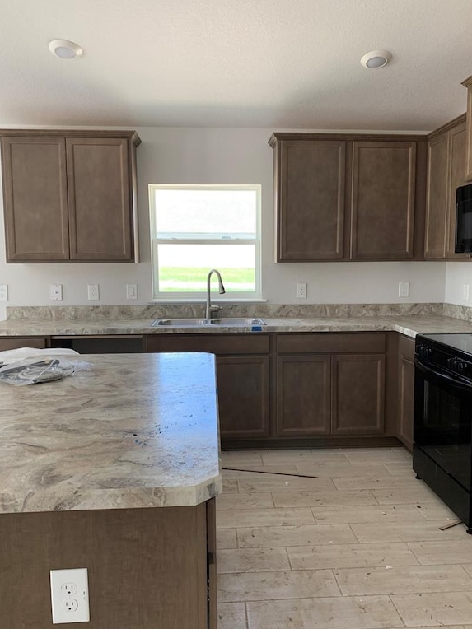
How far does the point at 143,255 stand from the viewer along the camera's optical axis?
12.6ft

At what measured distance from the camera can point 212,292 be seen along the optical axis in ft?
12.9

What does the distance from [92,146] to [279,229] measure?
4.96 feet

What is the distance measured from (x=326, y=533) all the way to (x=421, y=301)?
2.32 meters

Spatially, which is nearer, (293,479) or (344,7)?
(344,7)

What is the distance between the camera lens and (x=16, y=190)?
134 inches

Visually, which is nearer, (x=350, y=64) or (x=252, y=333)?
(x=350, y=64)

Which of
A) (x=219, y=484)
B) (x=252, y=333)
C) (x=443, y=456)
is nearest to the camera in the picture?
(x=219, y=484)

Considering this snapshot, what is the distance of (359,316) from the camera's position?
153 inches

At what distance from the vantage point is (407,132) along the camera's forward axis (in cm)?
385

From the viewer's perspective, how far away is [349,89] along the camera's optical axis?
9.69 ft

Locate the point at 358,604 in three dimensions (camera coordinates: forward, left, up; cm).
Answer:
(184, -50, -118)

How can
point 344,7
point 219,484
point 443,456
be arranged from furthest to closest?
point 443,456 → point 344,7 → point 219,484

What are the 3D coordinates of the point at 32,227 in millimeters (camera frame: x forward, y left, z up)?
(3447, 1514, 647)

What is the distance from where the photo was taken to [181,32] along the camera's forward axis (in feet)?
7.52

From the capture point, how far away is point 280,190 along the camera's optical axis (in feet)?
11.4

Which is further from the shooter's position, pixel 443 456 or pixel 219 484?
pixel 443 456

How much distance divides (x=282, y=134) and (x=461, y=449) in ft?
8.09

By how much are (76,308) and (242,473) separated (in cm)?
191

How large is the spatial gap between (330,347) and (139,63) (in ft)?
7.25

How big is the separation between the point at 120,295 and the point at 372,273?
2.15 meters

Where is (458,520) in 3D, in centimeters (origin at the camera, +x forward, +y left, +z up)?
(244, -120, -111)

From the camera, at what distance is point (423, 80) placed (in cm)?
281
